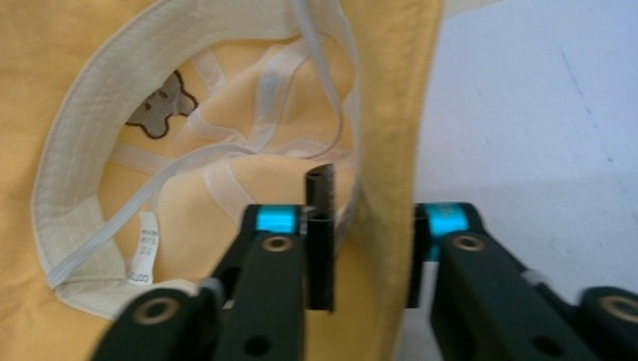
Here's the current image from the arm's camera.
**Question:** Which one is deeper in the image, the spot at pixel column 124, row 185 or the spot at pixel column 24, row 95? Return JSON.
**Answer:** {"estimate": "spot at pixel column 124, row 185"}

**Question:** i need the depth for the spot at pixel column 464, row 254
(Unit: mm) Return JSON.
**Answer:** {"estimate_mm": 66}

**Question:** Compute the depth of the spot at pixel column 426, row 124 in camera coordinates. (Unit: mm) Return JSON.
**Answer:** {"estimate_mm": 151}

